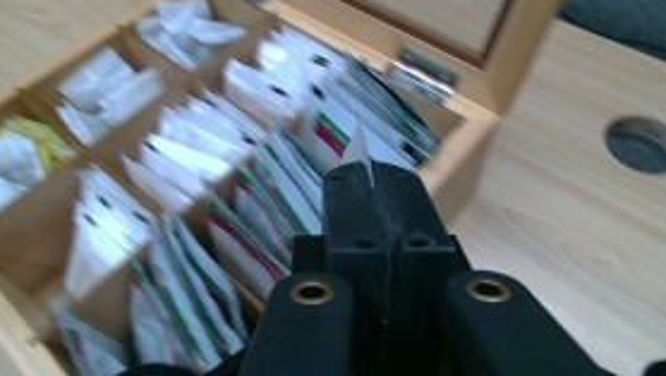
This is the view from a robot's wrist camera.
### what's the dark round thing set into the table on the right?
it looks like a round hole in the tabletop.

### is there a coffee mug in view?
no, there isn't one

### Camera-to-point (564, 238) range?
Somewhere near 30.5 cm.

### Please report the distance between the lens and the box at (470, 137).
Close to 25.9 cm.

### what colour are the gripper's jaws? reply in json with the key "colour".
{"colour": "black"}

